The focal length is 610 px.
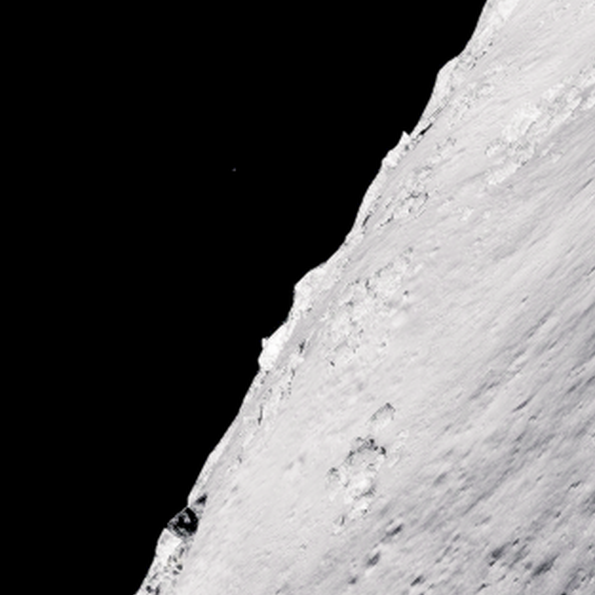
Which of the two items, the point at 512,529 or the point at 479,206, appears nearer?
the point at 512,529

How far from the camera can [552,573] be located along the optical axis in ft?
33.8

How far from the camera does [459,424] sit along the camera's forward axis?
1945 cm

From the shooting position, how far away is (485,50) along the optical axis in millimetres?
53170

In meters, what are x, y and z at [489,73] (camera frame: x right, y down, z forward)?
(15.28, -17.67, 45.48)

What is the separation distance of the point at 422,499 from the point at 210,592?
699 inches

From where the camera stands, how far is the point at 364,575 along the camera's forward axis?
18.8 metres

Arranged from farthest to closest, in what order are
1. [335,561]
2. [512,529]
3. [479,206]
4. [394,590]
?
[479,206] > [335,561] > [394,590] > [512,529]

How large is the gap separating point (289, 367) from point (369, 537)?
832 inches

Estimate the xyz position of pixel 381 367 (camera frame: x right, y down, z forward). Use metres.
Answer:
(4.23, 3.34, 28.98)

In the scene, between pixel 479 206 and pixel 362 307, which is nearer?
pixel 479 206

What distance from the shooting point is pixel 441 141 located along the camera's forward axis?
4376 centimetres

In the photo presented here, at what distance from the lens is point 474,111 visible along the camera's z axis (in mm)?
43306

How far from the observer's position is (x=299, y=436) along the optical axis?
108 ft

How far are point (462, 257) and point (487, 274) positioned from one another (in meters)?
3.06

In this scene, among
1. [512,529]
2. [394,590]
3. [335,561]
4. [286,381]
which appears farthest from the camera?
[286,381]

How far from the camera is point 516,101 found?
37756 millimetres

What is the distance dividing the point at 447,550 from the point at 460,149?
30.9 metres

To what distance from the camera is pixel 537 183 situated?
26838 millimetres

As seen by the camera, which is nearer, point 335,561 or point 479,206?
point 335,561

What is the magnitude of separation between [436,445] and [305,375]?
1834 centimetres

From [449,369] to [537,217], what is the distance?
7.75m

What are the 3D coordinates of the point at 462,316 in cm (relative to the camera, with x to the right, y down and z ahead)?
(713, 78, 2493)
